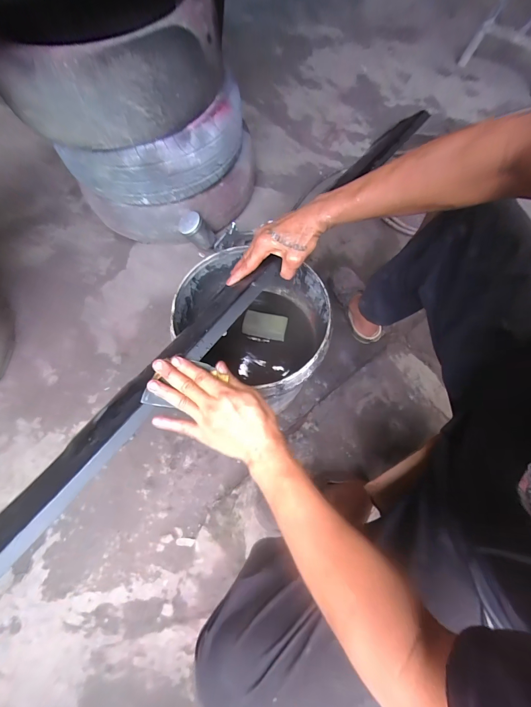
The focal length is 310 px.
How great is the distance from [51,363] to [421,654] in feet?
3.35

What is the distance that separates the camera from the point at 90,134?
694 millimetres

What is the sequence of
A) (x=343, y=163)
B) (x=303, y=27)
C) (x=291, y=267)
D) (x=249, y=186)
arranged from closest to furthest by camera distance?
(x=291, y=267)
(x=249, y=186)
(x=343, y=163)
(x=303, y=27)

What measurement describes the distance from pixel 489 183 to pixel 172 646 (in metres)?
0.99

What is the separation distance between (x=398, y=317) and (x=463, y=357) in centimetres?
25.0

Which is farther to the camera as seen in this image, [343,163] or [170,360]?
[343,163]

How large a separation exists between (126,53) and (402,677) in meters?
0.97

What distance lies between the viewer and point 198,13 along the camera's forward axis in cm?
64.4

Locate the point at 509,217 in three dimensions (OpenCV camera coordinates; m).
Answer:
(0.341, -0.190, 0.430)

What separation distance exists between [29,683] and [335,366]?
38.21 inches

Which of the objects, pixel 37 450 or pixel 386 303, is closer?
pixel 386 303

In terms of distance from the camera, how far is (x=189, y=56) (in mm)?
659

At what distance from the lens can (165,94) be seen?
0.67m

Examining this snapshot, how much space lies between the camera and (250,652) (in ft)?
1.01

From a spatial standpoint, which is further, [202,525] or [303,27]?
[303,27]

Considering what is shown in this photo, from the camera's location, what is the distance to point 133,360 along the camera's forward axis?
0.90 meters

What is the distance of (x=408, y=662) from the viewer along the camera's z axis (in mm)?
233

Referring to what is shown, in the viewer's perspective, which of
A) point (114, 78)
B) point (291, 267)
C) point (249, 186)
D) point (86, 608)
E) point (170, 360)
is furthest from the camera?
point (249, 186)

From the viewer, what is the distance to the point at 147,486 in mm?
788

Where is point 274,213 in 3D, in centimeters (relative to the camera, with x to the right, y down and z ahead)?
(3.4, -55.4, 121.4)

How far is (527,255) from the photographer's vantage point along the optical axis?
43.4 cm

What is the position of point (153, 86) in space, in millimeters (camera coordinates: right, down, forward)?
(-234, -560, 645)

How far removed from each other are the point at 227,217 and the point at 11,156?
1028 mm
